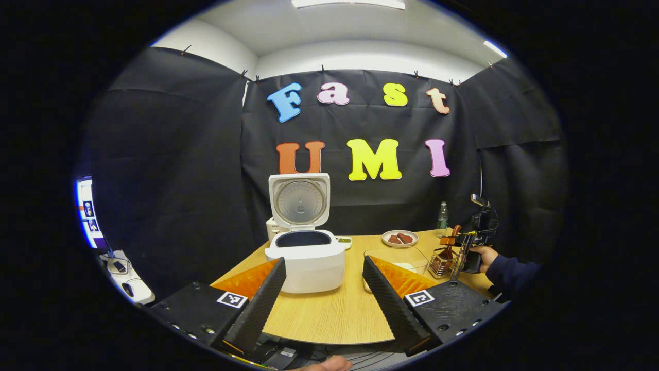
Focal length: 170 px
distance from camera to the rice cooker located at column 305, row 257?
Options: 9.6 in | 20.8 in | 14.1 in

14.1 in

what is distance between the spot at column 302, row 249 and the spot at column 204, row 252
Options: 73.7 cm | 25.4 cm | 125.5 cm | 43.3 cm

73.7 cm

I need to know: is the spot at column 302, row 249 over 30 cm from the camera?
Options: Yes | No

Yes

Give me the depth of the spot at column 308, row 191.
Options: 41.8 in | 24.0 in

24.0 in

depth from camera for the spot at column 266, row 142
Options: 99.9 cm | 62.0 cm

99.9 cm

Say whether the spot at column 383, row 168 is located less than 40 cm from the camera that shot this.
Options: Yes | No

No

